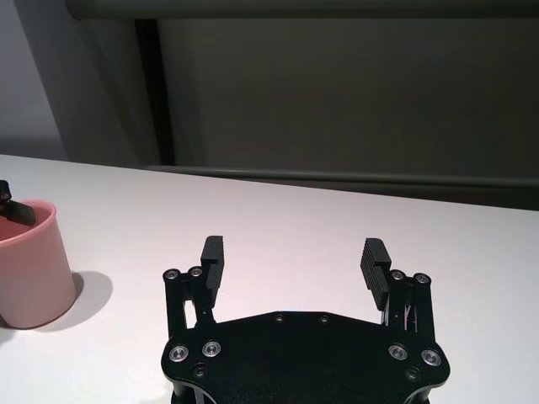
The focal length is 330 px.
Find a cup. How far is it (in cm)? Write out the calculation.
Pixel: (36, 279)
Edge pixels: (37, 200), (37, 325)
Span in pixels = 325 - 200 = 125 px
Physical span ≈ 9.8 cm
Depth = focal length × physical span / span in pixels = 330 × 9.8 / 125 = 25.9 cm
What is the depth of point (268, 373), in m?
0.096
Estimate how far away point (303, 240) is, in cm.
35.9
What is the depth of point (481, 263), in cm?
32.4
